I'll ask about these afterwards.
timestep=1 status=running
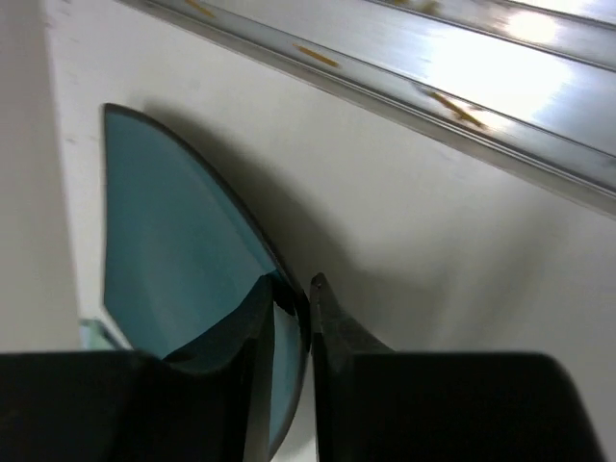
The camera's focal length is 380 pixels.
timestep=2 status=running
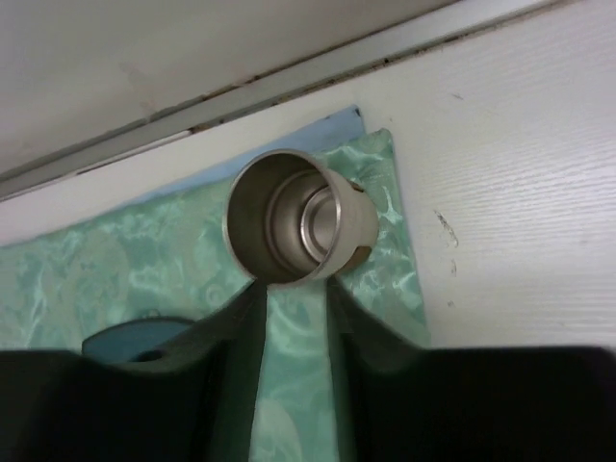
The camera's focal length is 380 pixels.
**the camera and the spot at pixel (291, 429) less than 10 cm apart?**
No.

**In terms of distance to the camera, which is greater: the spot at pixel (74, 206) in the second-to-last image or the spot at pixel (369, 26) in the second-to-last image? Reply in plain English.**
Between the spot at pixel (74, 206) in the second-to-last image and the spot at pixel (369, 26) in the second-to-last image, the greater distance from the camera belongs to the spot at pixel (74, 206) in the second-to-last image.

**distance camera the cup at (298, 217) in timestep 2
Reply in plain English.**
The distance from the camera to the cup at (298, 217) in timestep 2 is 27.3 cm.

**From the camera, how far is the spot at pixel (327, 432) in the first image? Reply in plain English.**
The distance from the camera to the spot at pixel (327, 432) in the first image is 6.1 cm.

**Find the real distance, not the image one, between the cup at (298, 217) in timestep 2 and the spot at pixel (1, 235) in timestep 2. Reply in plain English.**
The cup at (298, 217) in timestep 2 and the spot at pixel (1, 235) in timestep 2 are 47.6 cm apart.

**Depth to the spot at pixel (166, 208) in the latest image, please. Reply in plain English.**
The estimated depth of the spot at pixel (166, 208) in the latest image from the camera is 35.2 cm.

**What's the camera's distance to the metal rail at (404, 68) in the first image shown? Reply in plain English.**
The depth of the metal rail at (404, 68) in the first image shown is 13.0 cm.

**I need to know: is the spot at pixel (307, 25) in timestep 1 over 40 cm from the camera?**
No.

